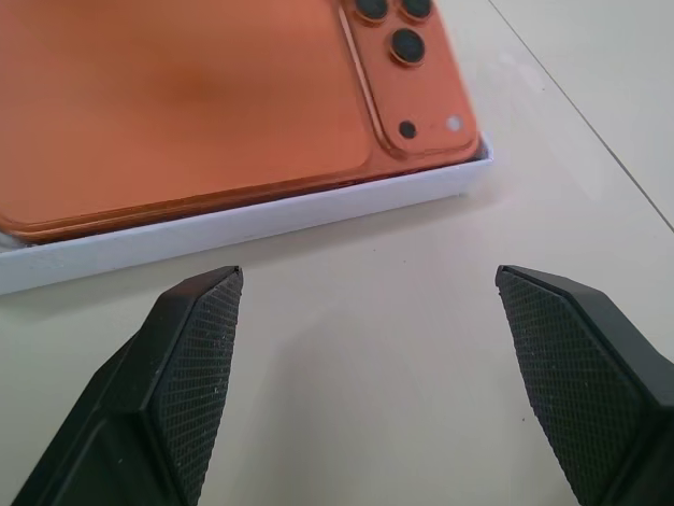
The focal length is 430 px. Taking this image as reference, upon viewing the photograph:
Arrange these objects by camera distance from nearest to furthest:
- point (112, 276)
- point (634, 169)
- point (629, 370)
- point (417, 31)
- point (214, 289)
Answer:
1. point (629, 370)
2. point (214, 289)
3. point (112, 276)
4. point (417, 31)
5. point (634, 169)

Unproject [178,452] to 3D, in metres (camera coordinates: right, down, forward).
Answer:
(-0.023, 0.029, 0.061)

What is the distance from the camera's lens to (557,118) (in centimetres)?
22.9

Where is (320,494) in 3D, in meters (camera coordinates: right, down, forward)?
(-0.004, 0.063, 0.109)

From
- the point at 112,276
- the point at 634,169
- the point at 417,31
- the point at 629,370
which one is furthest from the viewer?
the point at 634,169

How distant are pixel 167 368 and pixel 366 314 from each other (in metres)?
0.09

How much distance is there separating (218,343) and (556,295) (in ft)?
0.21

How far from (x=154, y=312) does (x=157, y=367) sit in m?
0.01

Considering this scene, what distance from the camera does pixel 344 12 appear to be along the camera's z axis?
0.530ft

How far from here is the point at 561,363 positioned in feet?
0.24

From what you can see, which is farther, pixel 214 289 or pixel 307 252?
pixel 307 252

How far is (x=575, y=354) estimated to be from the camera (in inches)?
2.74

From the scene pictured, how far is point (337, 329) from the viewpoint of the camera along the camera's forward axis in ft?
0.46

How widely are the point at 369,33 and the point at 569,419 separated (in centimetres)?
14.8

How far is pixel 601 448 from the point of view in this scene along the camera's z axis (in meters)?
0.06

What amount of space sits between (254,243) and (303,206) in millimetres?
23

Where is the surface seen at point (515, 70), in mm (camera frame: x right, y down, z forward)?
(102, -104, 241)

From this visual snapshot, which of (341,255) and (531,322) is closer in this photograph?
(531,322)

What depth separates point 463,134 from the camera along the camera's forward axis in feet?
0.53

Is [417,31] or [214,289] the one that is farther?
[417,31]

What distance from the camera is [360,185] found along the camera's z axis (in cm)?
14.7

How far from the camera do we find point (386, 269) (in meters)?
0.16
